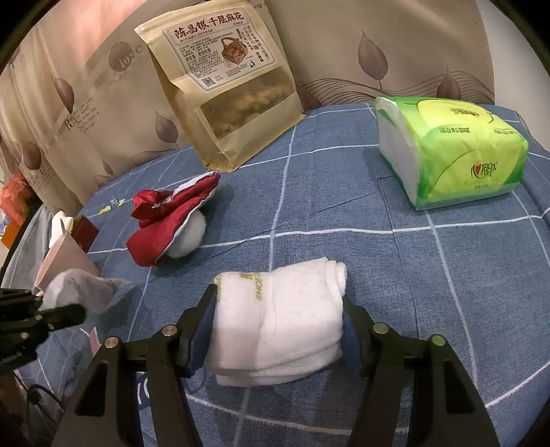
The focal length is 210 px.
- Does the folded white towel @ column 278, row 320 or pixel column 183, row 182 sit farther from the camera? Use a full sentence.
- Measured from the camera, the farther of the folded white towel @ column 278, row 320 and pixel column 183, row 182 is pixel column 183, row 182.
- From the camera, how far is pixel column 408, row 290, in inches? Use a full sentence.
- In camera coordinates, pixel column 408, row 290 has a depth of 4.1 inches.
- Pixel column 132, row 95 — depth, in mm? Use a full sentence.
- The estimated depth of pixel column 132, row 95 from the camera is 320 millimeters.
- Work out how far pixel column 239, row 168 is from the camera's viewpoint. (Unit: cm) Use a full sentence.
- Relative to the camera, pixel column 239, row 168 sits at a depth of 25.8 centimeters.
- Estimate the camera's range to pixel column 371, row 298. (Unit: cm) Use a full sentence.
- From the viewpoint of this photo, pixel column 371, row 298 is 11.0 centimeters away.
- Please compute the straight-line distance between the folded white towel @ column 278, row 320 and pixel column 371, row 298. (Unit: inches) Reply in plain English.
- Straight-line distance, the folded white towel @ column 278, row 320 to pixel column 371, row 298: 2.3 inches.
